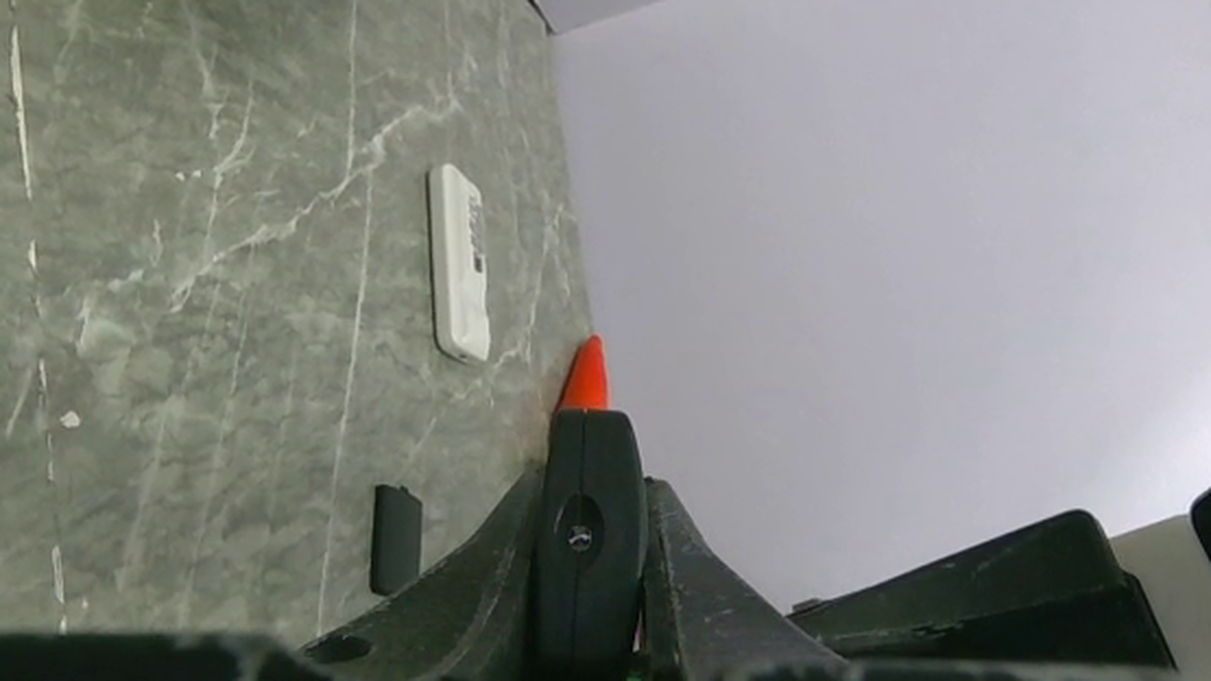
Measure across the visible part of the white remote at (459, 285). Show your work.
Actual size ≈ 13.2 cm
Opposite edges: (452, 166), (464, 358)
Apparent size = √((464 − 452)² + (358 − 166)²) = 192 px
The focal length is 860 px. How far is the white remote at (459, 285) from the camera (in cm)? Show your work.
Depth = focal length × actual size ÷ apparent size = 860 × 13.2 ÷ 192 = 59.1 cm
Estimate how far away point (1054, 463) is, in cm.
76.5
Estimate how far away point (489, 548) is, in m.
0.106
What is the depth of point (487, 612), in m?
0.086
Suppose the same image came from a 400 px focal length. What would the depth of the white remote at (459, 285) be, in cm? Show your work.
Depth = focal length × actual size ÷ apparent size = 400 × 13.2 ÷ 192 = 27.5 cm
